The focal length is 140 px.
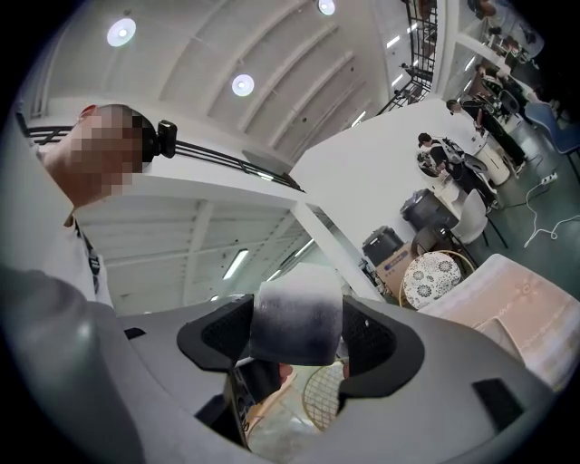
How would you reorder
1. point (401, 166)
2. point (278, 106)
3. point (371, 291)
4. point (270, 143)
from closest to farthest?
point (371, 291) → point (401, 166) → point (278, 106) → point (270, 143)

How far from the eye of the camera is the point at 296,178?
3383mm

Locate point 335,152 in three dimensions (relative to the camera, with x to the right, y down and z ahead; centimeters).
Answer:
(93.4, -173.8, 277.0)

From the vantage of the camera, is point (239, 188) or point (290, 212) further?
point (290, 212)

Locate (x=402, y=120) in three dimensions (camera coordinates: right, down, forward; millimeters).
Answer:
(2228, -2239, 1902)

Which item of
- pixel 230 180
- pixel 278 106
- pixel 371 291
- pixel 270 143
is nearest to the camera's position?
pixel 230 180

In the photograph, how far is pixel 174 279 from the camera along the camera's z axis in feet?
6.79

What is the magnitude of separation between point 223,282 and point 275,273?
266.0 centimetres

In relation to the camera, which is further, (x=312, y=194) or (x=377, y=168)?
(x=312, y=194)

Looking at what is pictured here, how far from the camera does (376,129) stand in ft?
7.33

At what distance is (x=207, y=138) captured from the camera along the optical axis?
8.223 feet

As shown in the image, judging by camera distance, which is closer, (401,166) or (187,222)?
(187,222)

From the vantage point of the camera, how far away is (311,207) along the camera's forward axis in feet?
9.12

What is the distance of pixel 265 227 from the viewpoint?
283.5 centimetres

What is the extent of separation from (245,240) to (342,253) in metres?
1.86

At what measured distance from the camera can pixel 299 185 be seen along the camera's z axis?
3.33 meters

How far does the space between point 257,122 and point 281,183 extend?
305.1 cm

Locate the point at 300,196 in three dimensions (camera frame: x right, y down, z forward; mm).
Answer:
(124, -666, 2644)

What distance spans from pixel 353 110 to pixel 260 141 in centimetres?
511.0

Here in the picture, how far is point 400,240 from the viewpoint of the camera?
1741mm

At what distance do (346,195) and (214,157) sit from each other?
254.8 centimetres

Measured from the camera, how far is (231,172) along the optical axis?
1505mm

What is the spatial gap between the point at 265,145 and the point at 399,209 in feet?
16.51
